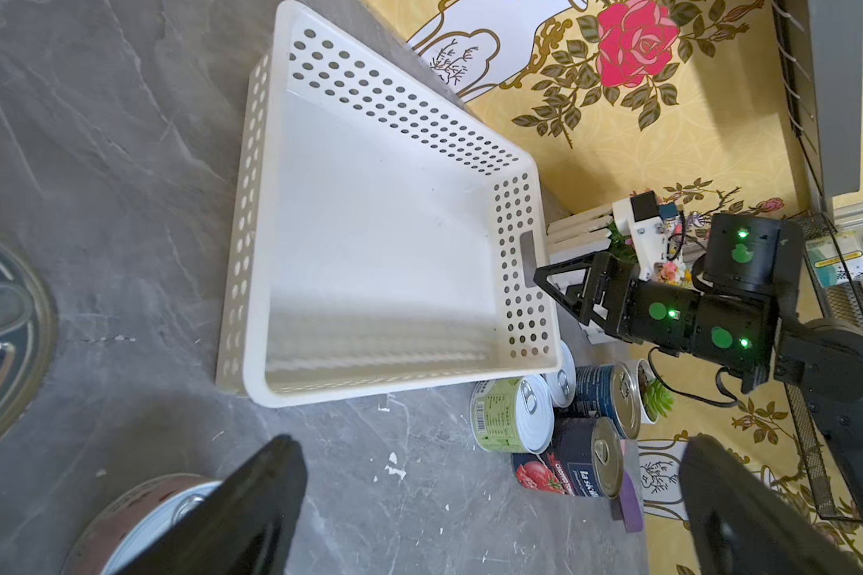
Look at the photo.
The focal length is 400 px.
* **3D distance between the green can located at (512,411) and the white perforated basket located at (389,235):** 8.4 inches
* **the green can grasp width:** 3.6 inches
* **the green can z-depth:** 16.3 inches
